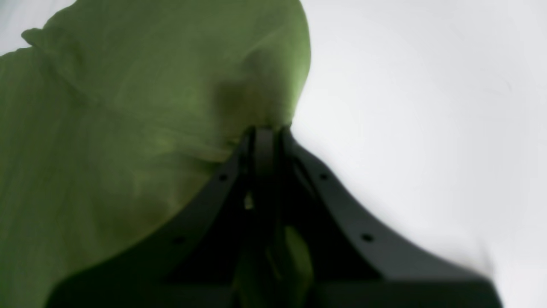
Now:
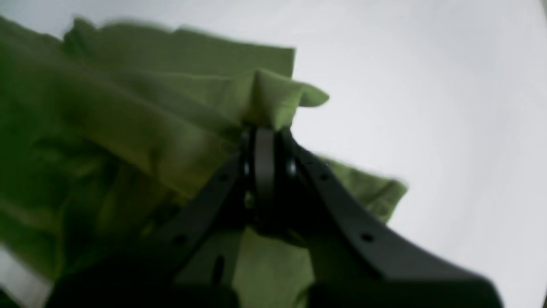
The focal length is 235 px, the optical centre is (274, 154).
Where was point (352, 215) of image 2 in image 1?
on the gripper
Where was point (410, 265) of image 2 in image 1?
on the gripper
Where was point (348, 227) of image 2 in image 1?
on the gripper
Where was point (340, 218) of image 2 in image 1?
on the gripper
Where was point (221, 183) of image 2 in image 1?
on the gripper
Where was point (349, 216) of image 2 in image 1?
on the gripper
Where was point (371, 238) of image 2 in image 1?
on the gripper
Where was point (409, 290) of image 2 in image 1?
on the gripper
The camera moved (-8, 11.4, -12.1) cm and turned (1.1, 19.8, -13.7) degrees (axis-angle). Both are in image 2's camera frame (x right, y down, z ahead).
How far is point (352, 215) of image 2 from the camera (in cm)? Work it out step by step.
Match in image 1: it moves with the camera, so can't triangulate
Estimated depth: about 6.4 cm
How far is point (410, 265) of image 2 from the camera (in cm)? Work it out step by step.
Match in image 1: it moves with the camera, so can't triangulate
Estimated depth: about 5.0 cm
